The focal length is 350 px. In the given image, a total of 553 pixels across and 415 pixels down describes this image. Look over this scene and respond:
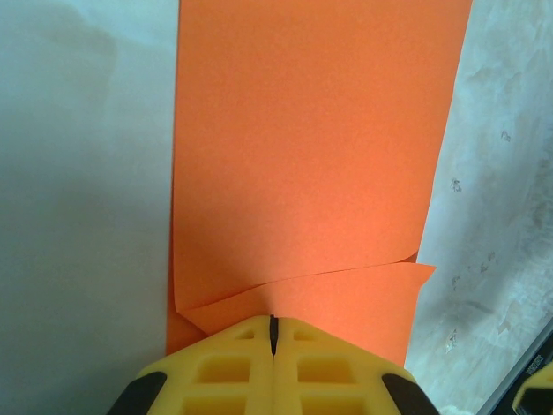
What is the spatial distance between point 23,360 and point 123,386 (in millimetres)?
21

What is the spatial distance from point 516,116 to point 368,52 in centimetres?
13.2

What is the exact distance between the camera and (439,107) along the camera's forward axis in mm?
128

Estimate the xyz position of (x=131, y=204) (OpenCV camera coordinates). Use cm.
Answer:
(-2.7, -0.1, 6.5)

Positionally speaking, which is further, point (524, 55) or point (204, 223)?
point (524, 55)

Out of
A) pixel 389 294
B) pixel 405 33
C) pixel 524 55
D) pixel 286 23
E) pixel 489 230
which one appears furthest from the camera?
pixel 489 230

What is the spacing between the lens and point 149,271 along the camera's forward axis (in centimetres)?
7.0

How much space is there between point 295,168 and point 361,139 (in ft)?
0.09

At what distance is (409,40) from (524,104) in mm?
121

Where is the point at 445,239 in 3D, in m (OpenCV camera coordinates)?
(0.078, 0.015, 0.160)

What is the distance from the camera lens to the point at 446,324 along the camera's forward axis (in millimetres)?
185

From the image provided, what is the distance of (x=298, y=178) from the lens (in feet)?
0.29

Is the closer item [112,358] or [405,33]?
[112,358]

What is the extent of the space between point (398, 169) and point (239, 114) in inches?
2.63

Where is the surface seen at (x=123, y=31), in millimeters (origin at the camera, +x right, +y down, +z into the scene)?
(-26, -30, 57)

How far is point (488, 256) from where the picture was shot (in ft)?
0.67

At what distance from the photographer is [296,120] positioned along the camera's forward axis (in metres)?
0.09

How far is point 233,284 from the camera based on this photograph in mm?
84

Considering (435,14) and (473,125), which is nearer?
(435,14)

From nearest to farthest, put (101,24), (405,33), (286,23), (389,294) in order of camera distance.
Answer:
(101,24), (286,23), (405,33), (389,294)

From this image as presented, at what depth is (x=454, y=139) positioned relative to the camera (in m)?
0.14

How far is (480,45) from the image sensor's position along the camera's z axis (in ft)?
0.46

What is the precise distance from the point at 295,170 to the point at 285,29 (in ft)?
0.11
